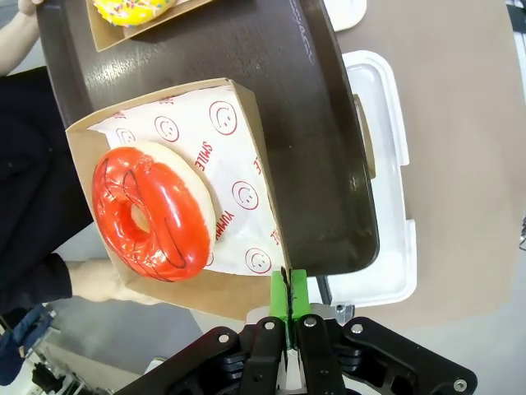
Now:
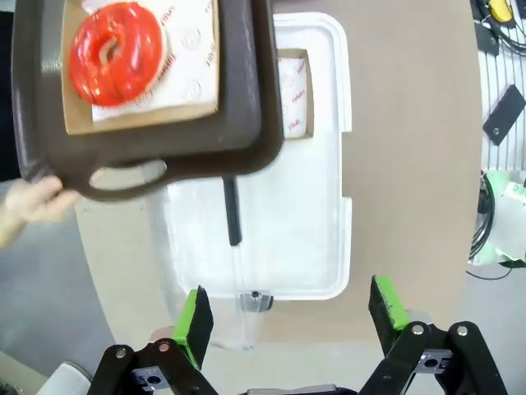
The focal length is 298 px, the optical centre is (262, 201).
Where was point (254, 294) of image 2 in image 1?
[338, 307]
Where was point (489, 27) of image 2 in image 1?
[521, 6]
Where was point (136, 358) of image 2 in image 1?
on the gripper
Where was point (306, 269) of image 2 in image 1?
[380, 280]
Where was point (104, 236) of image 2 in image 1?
hidden
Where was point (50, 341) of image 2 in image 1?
[138, 342]
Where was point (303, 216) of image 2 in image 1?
hidden
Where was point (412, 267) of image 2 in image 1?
[472, 263]
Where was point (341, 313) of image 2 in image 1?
[413, 308]
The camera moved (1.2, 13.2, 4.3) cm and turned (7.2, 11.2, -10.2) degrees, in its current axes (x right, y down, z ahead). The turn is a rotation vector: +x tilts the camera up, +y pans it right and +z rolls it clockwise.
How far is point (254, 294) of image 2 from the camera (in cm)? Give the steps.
In image 1: (338, 307)
Lens distortion: too large to triangulate
Estimated depth ≈ 49.2 cm
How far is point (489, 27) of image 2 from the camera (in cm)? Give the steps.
In image 1: (521, 6)
Lens distortion: too large to triangulate
Estimated depth ≈ 43.9 cm
